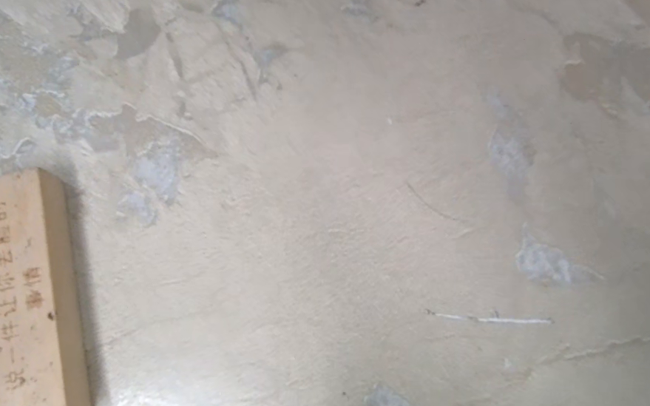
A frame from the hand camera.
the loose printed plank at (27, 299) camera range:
15.7 cm
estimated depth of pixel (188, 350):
16.3 cm
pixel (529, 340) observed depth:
15.5 cm
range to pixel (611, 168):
16.8 cm
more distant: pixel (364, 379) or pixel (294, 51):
pixel (294, 51)
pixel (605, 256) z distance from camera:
16.0 cm
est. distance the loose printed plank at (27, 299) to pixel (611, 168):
19.3 cm
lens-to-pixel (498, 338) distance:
15.6 cm
